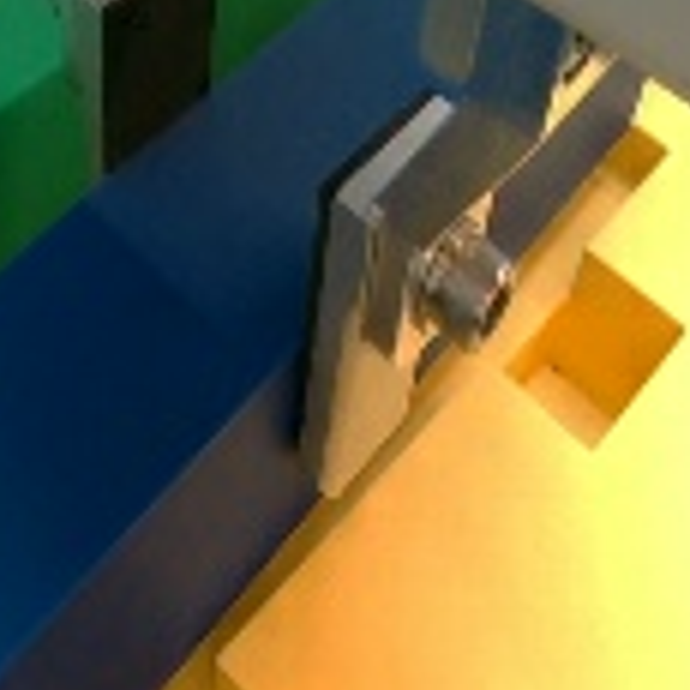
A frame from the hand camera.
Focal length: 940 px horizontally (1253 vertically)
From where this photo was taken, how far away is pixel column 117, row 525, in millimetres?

104 millimetres.

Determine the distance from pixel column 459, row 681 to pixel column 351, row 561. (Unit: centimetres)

2.2 centimetres.

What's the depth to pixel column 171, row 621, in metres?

0.122 metres.

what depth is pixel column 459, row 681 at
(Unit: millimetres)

146 millimetres.

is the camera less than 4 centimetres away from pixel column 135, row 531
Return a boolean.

False

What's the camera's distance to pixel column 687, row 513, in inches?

6.7 inches.

